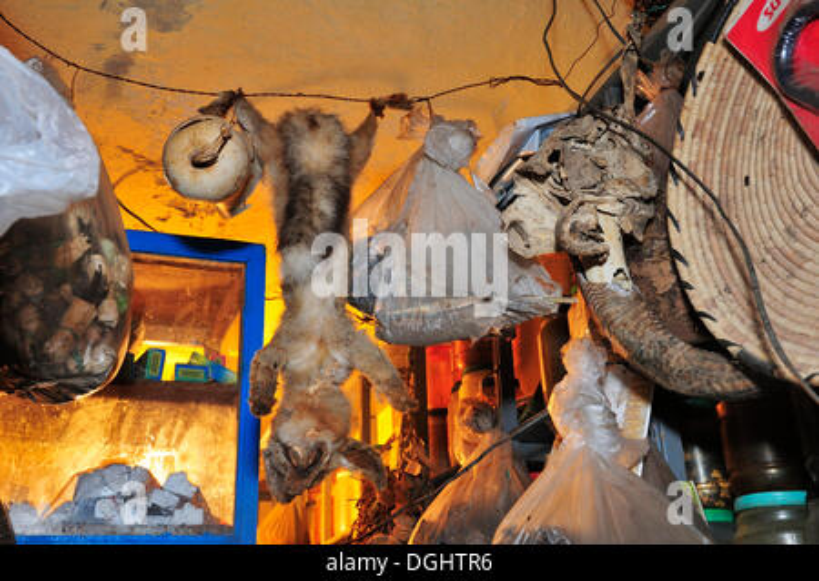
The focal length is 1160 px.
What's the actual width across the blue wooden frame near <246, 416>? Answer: The blue wooden frame near <246, 416>: about 0.47 metres.
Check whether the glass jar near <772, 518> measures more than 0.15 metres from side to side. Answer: no
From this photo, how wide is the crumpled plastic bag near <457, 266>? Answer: roughly 0.22 metres
